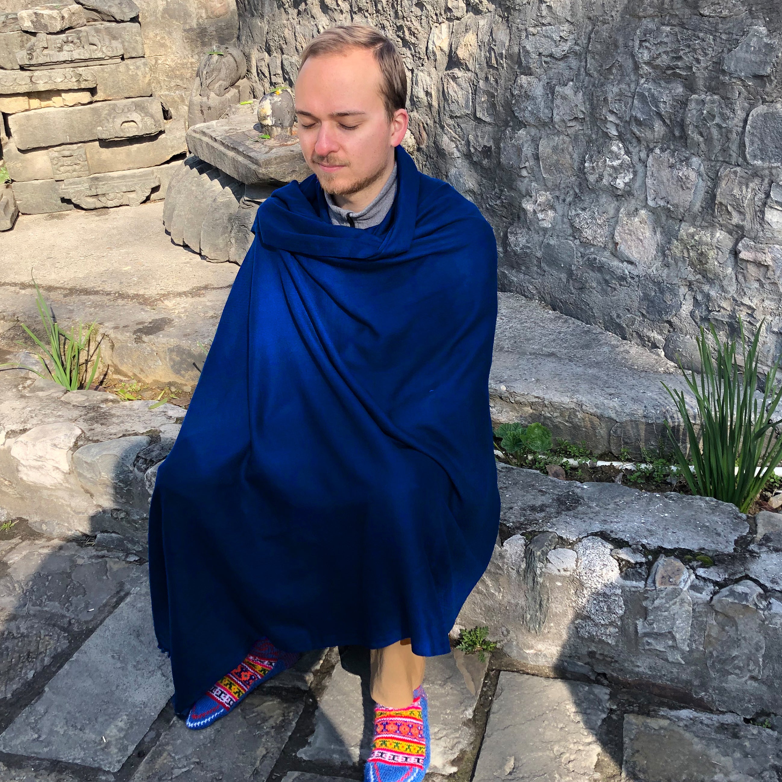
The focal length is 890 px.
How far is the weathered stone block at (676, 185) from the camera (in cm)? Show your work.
Endpoints: (691, 156), (676, 215)
True size ≈ 19.9 cm
Apparent size = √((691 - 676)² + (215 - 156)²) = 61 px
Depth = focal length · true size / apparent size = 890 · 19.9 / 61 = 290.3 cm
